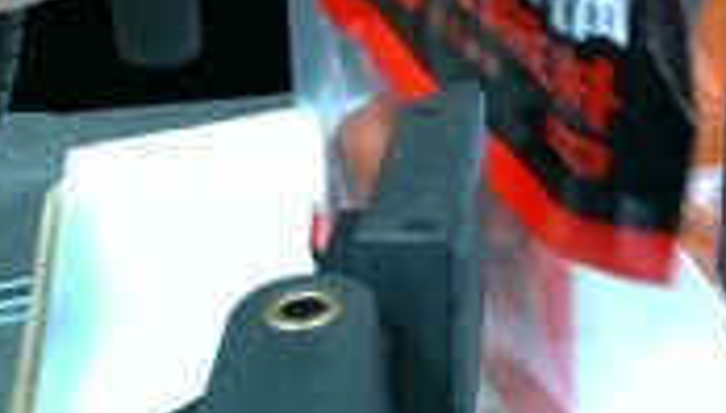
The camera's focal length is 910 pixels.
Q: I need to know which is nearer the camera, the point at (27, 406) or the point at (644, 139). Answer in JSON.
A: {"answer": "point at (644, 139)"}
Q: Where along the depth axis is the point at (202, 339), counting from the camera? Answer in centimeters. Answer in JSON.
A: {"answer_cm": 37.6}
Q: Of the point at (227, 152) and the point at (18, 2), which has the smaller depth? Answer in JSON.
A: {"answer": "point at (18, 2)"}
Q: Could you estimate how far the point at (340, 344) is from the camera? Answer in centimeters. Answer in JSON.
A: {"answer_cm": 6.6}
